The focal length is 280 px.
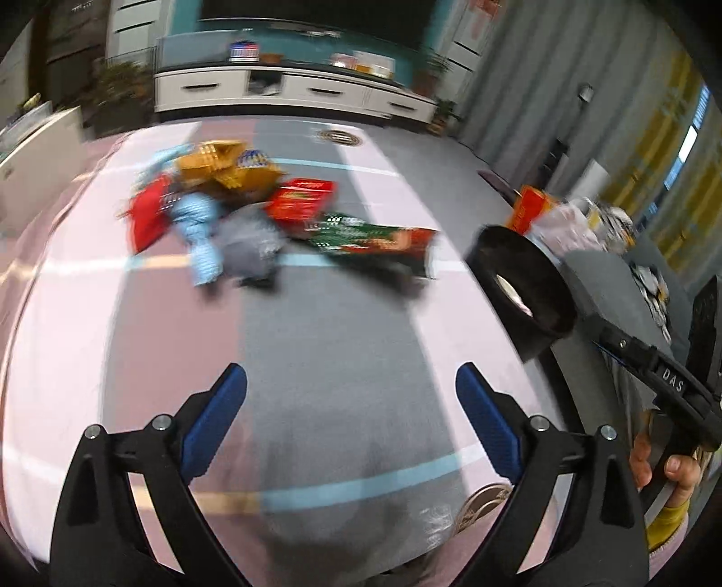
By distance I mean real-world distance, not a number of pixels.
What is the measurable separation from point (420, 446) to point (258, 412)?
0.125m

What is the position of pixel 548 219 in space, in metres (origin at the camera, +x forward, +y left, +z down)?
(0.871, -0.785, -0.281)

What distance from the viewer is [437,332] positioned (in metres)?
0.260

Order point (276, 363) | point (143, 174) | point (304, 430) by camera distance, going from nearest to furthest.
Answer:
point (304, 430) < point (276, 363) < point (143, 174)

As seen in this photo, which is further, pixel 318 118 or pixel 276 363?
pixel 318 118

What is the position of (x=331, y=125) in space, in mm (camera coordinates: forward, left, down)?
(534, 42, -362)

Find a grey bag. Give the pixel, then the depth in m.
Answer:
(251,246), 0.213 m

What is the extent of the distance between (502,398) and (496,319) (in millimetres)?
247

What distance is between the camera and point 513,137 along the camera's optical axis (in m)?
1.808

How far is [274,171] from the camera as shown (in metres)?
0.281

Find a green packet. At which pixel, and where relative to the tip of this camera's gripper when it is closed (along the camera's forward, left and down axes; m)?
(375,239), offset (0.123, -0.023, -0.081)

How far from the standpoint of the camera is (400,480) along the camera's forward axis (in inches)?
6.53

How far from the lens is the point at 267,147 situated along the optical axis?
40.6 centimetres

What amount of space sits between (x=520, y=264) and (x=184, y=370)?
547 millimetres

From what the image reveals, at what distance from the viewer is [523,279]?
46.9 cm

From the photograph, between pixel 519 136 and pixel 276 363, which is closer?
pixel 276 363

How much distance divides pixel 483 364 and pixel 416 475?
133 millimetres

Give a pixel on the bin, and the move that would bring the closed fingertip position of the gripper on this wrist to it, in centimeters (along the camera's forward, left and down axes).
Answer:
(524, 289), offset (33.9, -34.2, -3.6)

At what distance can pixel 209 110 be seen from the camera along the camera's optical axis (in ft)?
4.504

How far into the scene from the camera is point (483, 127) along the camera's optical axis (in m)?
2.070

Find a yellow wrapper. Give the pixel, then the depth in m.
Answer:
(217, 167), 0.230 m

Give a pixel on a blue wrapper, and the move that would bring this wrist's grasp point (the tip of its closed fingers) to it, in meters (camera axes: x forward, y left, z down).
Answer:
(201,235), offset (0.093, 0.135, -0.084)
